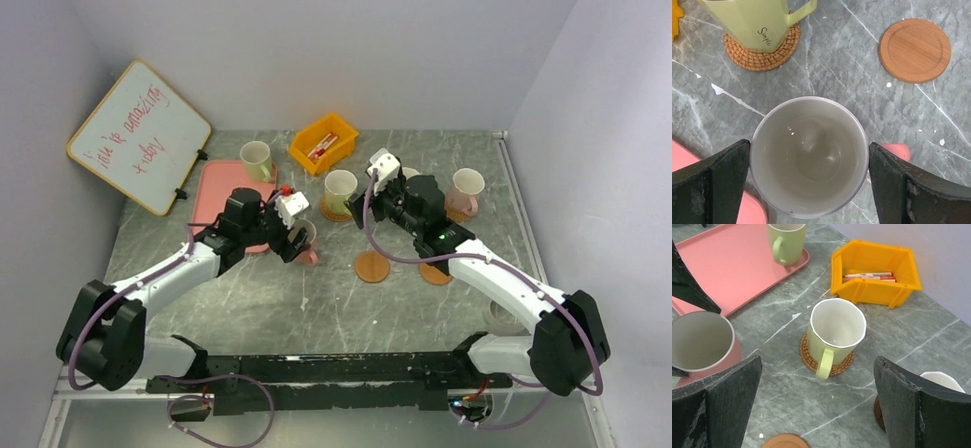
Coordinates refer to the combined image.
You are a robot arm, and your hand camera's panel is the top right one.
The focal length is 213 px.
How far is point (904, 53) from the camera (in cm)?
27.3
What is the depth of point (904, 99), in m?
0.27
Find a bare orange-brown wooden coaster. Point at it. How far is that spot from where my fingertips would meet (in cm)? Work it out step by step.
Where the fingertips would meet: at (809, 144), depth ≈ 14.9 cm
Bare orange-brown wooden coaster: at (914, 49), depth ≈ 27.3 cm
Ahead = object depth - fingertip depth = 27.3 - 14.9 = 12.4 cm
Right of the fingertips ≈ 13.1 cm
Down from the fingertips ≈ -10.7 cm
Distance = √(ahead² + right² + down²) = √(12.4² + 13.1² + (-10.7)²) = 21.0 cm
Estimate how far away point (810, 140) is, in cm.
17.7
